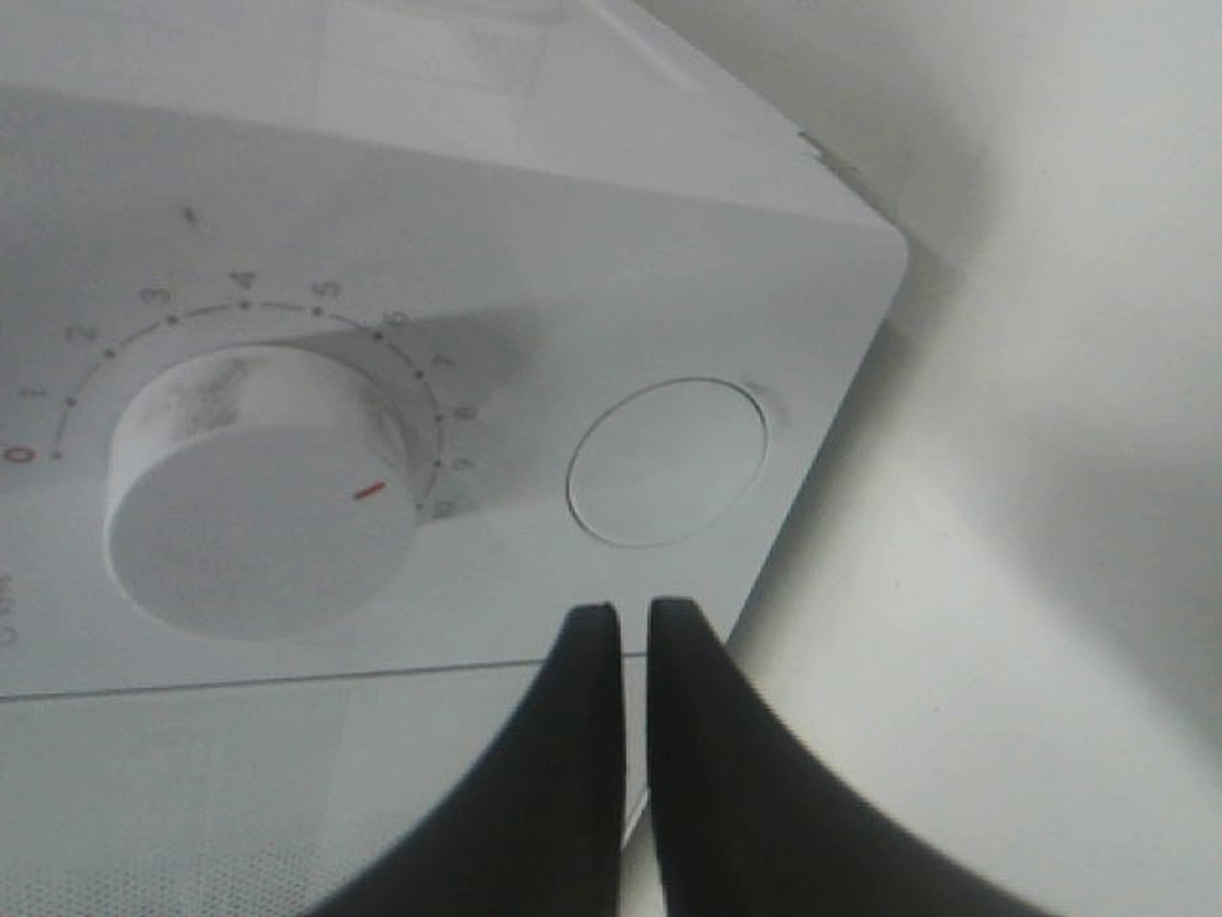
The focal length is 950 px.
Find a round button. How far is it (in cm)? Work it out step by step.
Pixel: (669, 459)
Endpoints: (594, 533), (737, 389)
Span in the image = √((737 - 594)² + (533 - 389)²) = 203 px
Real span ≈ 3.5 cm
Distance from the camera = focal length · real span / span in the image = 950 · 3.5 / 203 = 16.4 cm
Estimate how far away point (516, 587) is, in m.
0.17
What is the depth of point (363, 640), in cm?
16.2
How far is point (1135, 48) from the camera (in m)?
0.14
